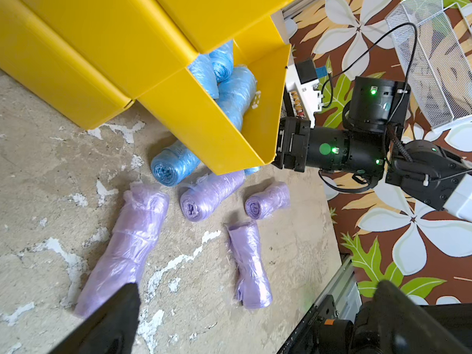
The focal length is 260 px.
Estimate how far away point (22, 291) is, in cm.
17.9
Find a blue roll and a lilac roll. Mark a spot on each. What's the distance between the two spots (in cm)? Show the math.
Blue roll: at (200, 68), depth ≈ 21.7 cm
Lilac roll: at (121, 265), depth ≈ 20.9 cm
Difference across the image ≈ 16.3 cm
Depth difference = 21.7 − 20.9 = 0.8 cm
Straight-line distance = √(difference across the image² + depth difference²) = √(16.3² + 0.8²) = 16.3 cm
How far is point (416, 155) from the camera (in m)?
0.31
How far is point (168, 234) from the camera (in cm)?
28.3
